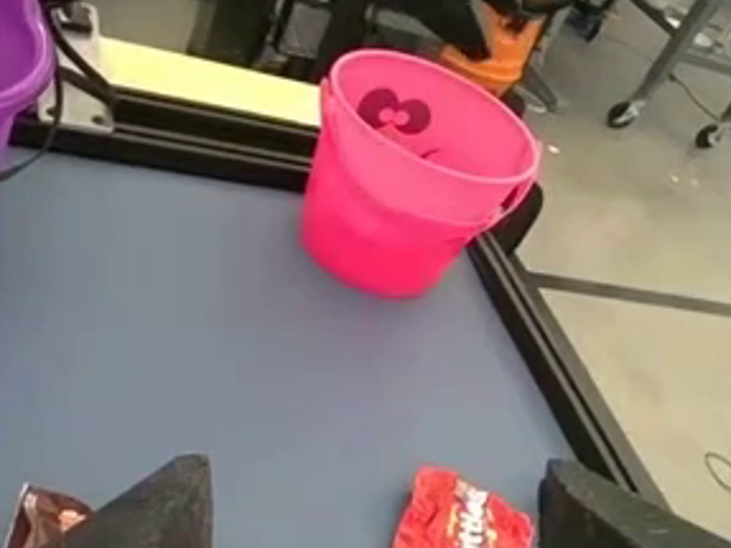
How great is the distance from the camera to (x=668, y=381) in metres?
2.288

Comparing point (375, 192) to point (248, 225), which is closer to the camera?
point (375, 192)

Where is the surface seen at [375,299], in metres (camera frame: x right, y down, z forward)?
(0.006, 0.018, 0.567)

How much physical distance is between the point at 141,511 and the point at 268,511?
0.327 metres

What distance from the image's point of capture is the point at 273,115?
68.7 cm

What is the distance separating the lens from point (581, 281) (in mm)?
2524

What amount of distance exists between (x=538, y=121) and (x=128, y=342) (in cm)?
316.0

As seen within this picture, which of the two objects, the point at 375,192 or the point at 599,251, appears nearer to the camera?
the point at 375,192

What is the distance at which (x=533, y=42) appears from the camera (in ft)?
10.556

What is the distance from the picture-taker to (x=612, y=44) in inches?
186.77

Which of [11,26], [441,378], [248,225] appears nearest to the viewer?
[11,26]

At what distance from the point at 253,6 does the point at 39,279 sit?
1916 millimetres

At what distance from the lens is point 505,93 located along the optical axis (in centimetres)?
331.9

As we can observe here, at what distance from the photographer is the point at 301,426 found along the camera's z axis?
1.469 ft

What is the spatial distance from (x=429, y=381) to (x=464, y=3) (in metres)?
0.230

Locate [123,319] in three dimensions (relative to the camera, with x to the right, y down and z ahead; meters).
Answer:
(-0.136, 0.026, 0.453)

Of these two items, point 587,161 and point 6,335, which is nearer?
point 6,335

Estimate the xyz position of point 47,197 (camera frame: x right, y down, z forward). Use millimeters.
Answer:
(-200, -48, 507)

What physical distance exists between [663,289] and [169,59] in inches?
91.01

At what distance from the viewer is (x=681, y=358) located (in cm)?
241.6

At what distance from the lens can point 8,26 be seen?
39.6cm

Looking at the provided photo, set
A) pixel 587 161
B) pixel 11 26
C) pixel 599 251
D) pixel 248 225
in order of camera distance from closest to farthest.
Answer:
pixel 11 26 < pixel 248 225 < pixel 599 251 < pixel 587 161

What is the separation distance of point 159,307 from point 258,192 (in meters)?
0.165
